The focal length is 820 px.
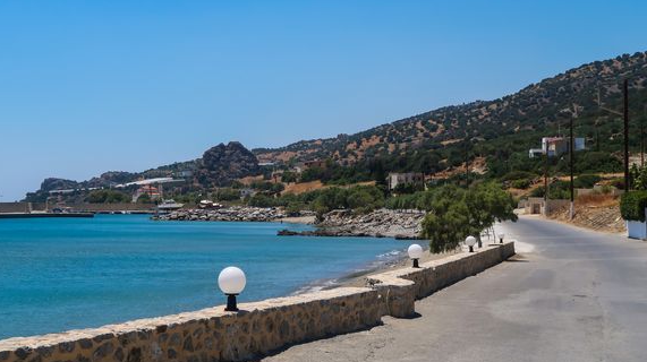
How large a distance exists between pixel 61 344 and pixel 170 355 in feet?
4.60

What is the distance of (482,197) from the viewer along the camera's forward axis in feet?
119

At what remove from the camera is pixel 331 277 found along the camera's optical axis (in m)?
41.5

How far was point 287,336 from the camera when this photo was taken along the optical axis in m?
10.1

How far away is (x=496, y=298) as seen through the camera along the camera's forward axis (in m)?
16.0

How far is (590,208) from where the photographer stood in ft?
206

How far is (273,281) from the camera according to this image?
40.9m

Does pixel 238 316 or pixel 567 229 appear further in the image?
pixel 567 229

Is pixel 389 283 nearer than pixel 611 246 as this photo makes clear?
Yes

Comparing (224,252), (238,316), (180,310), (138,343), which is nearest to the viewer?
(138,343)

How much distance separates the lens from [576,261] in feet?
86.5

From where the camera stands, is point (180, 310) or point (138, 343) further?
point (180, 310)

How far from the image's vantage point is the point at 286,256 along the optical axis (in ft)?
207

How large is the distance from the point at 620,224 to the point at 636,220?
1010 centimetres

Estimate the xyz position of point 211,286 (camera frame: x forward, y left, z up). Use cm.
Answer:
(3902, 538, -508)

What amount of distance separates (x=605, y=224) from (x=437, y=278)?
3865 centimetres

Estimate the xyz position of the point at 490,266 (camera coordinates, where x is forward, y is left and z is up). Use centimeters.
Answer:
(2428, -494, -254)

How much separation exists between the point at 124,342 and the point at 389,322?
581 cm

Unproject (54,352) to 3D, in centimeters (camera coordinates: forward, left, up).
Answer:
(665, 220, -141)

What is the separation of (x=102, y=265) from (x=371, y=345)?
48982mm

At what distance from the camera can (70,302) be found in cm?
3406

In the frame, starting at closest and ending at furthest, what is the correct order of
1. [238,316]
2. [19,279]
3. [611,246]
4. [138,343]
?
[138,343] < [238,316] < [611,246] < [19,279]

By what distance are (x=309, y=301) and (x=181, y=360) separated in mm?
2797
